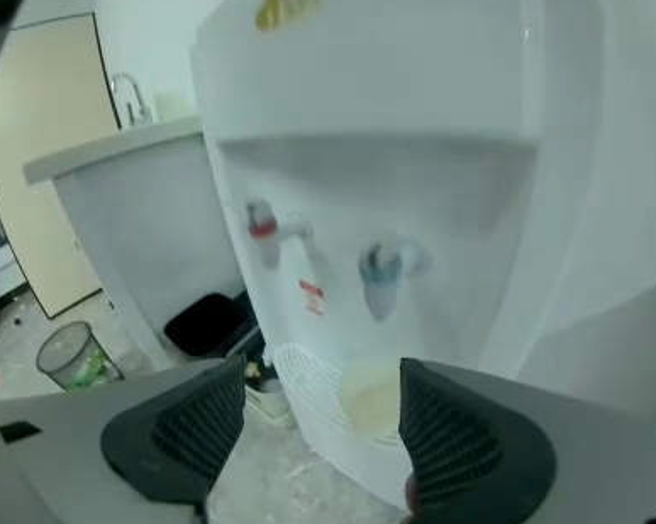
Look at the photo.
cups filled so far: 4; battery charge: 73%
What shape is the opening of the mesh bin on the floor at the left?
Its opening is round.
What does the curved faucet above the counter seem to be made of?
Shiny metal
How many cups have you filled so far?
I have filled 4 cups so far.
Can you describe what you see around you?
A white water dispenser with two taps, one marked red and one blue, stands in front of my two dark gripper fingers. To the left are a pale counter with a curved metal faucet, a cream-coloured door and some bins on the floor.
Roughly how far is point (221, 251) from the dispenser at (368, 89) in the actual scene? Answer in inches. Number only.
30.0
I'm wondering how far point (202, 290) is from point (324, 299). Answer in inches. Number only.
24.8
